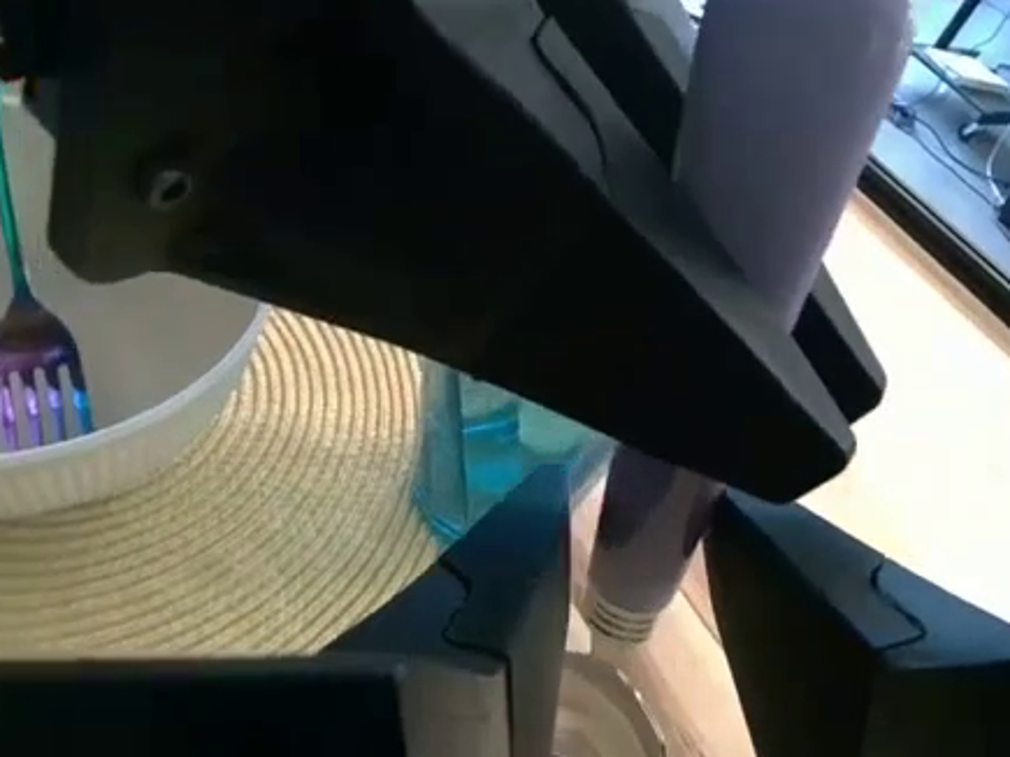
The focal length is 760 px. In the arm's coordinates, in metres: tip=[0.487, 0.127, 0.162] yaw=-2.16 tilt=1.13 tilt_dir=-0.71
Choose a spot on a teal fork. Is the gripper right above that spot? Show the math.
Teal fork: pixel (22, 293)
Where the gripper would land: (646, 491)
Offset right in the image ≈ -0.170 m
Offset up in the image ≈ 0.125 m
Image right, in the arm's axes = (cos(yaw), sin(yaw)) = (cos(-2.16), sin(-2.16)) = (-0.556, -0.831)
Image up, in the arm's axes = (-sin(yaw), cos(yaw)) = (0.831, -0.556)
Move = offset right * image right + offset up * image up = -0.170 * (-0.556, -0.831) + 0.125 * (0.831, -0.556) = (0.198, 0.072) m
Target = tip + move = (0.487, 0.127) + (0.198, 0.072) = (0.685, 0.199) m
Distance to move = sqrt(0.198^2 + 0.072^2) = 0.211 m
Lined up (within 0.02 m)? 0.211 >= 0.02, so no
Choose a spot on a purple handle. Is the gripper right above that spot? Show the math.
Purple handle: pixel (641, 537)
Where the gripper would land: (646, 491)
Offset right in the image ≈ -0.003 m
Offset up in the image ≈ -0.012 m
Image right, in the arm's axes = (cos(yaw), sin(yaw)) = (cos(-2.16), sin(-2.16)) = (-0.556, -0.831)
Image up, in the arm's axes = (-sin(yaw), cos(yaw)) = (0.831, -0.556)
Move = offset right * image right + offset up * image up = -0.003 * (-0.556, -0.831) + (-0.012) * (0.831, -0.556) = (-0.008, 0.009) m
Target = tip + move = (0.487, 0.127) + (-0.008, 0.009) = (0.479, 0.136) m
Distance to move = sqrt((-0.008)^2 + 0.009^2) = 0.012 m
Lined up (within 0.02 m)? 0.012 < 0.02, so yes
